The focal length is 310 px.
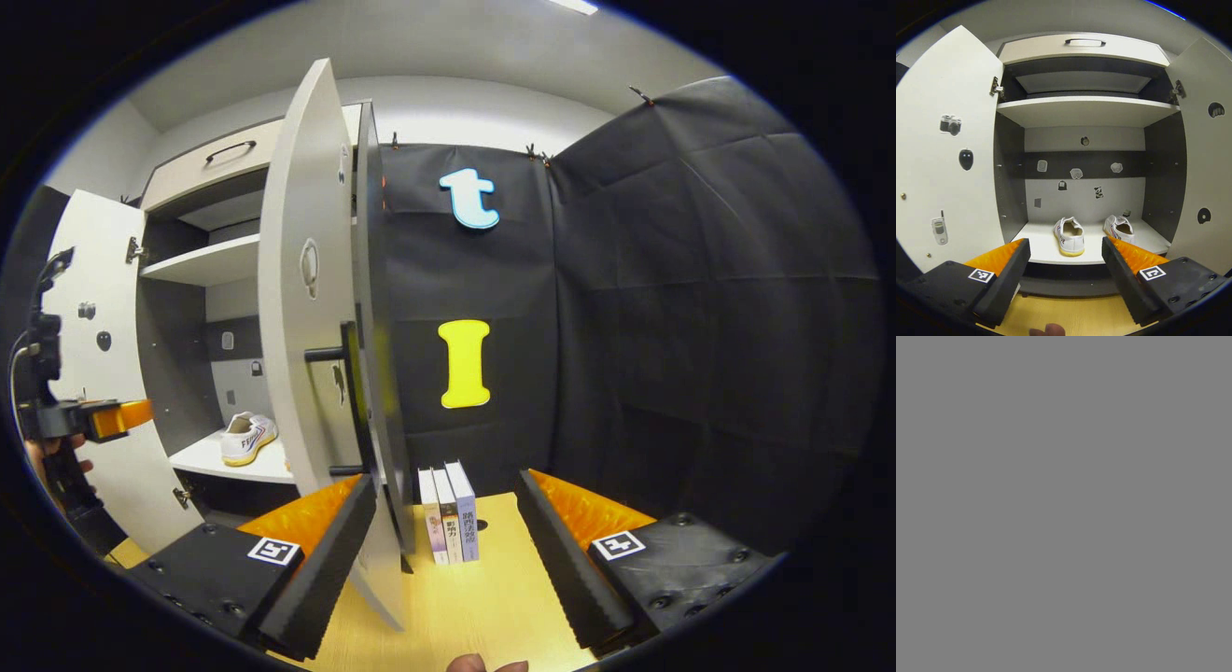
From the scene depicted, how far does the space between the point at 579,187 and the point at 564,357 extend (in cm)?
70.6

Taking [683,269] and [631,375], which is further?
[631,375]

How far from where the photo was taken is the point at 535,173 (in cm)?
104.3

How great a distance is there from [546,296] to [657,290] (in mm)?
459

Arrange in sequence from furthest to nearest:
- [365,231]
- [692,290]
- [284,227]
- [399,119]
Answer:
[399,119], [692,290], [365,231], [284,227]

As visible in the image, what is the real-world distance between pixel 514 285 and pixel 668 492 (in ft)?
2.97

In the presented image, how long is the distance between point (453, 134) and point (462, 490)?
139.2 cm

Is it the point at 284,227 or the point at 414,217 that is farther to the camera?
the point at 414,217

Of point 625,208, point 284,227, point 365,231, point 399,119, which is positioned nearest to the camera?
point 284,227

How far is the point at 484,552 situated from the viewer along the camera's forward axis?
539 mm

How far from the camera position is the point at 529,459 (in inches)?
41.12

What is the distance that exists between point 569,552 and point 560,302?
1.07 meters

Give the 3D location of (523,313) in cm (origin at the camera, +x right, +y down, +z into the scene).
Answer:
(26.5, -9.2, 102.6)

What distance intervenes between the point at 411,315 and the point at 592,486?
2.971ft

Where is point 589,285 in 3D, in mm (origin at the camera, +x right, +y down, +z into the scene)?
(462, -186, 881)

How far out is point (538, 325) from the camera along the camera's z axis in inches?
40.84

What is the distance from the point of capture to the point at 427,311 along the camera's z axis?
95.7 cm

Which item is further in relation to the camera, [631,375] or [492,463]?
[492,463]

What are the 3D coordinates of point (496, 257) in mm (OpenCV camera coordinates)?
(172, -310, 1006)

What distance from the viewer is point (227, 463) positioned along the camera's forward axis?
1.311 feet

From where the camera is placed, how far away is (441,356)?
0.97 meters

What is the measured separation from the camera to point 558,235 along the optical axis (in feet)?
3.37

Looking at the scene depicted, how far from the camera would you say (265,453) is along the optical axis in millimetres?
478
